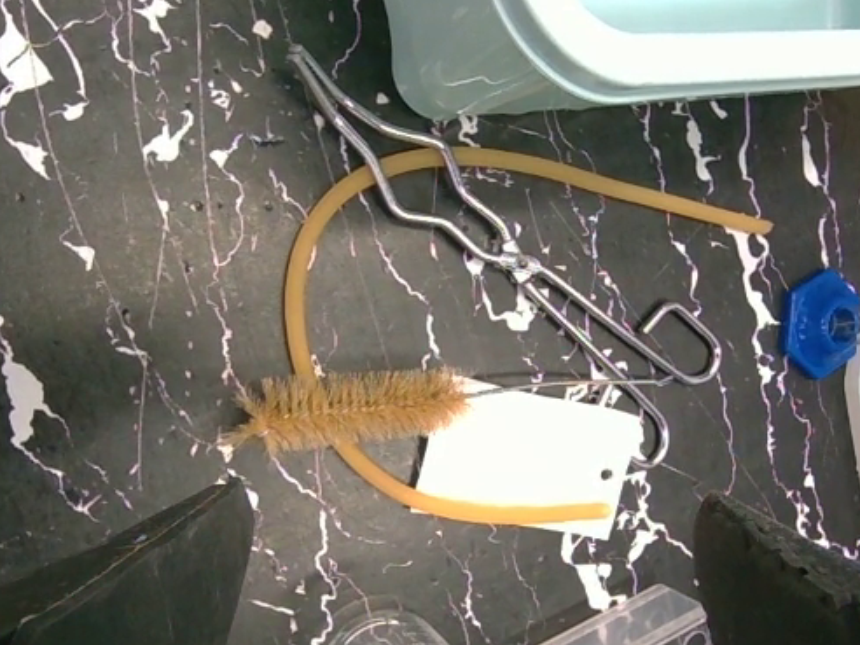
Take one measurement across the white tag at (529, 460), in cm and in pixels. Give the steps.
Actual span: about 4.8 cm
Edges: (519, 504), (546, 397)
Span in pixels = sqrt((546 - 519)^2 + (504 - 397)^2) = 110 px
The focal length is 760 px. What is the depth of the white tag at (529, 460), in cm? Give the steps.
Distance from the camera = focal length * actual span / span in pixels = 760 * 4.8 / 110 = 33.2 cm
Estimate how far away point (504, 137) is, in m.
0.31
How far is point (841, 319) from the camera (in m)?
0.40
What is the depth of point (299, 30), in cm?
27.6
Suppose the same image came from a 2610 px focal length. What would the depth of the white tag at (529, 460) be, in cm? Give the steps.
Distance from the camera = focal length * actual span / span in pixels = 2610 * 4.8 / 110 = 113.9 cm
